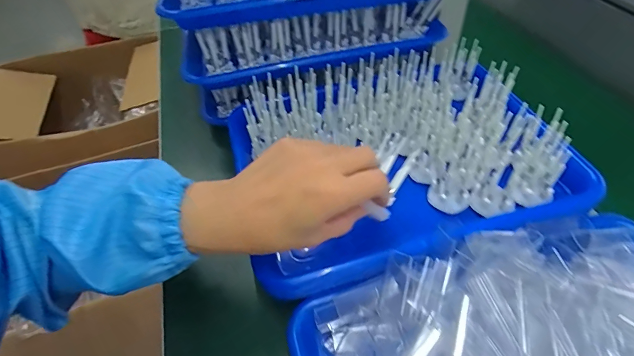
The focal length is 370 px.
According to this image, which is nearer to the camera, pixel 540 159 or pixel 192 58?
pixel 540 159

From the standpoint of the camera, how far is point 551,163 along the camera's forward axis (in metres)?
0.346

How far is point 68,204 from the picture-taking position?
0.856ft

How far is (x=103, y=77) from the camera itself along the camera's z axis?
1.118 meters

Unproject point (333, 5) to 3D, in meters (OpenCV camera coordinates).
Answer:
(0.019, -0.199, 0.428)

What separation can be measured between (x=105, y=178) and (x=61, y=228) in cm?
4.4

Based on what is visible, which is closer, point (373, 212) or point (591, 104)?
point (373, 212)

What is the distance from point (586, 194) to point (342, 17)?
31.9cm

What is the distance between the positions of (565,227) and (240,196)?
28.3 cm

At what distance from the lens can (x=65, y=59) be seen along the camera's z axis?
41.84 inches

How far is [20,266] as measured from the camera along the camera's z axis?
26.1 cm

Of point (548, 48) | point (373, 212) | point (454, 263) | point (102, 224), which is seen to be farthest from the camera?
point (548, 48)

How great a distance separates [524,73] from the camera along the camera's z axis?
3.577 ft

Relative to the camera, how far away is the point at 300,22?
439 millimetres

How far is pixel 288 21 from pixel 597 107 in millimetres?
1068

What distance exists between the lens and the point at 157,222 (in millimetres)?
256

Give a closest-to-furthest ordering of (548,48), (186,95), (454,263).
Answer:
1. (454,263)
2. (186,95)
3. (548,48)

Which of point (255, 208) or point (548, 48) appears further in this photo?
point (548, 48)

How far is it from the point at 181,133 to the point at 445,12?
47.5cm

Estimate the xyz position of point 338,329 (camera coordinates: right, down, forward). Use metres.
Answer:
(0.017, 0.117, 0.288)

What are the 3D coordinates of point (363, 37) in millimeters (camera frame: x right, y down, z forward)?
(58, -177, 467)

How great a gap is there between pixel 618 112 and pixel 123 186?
1289 millimetres

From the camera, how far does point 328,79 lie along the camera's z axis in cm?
41.7
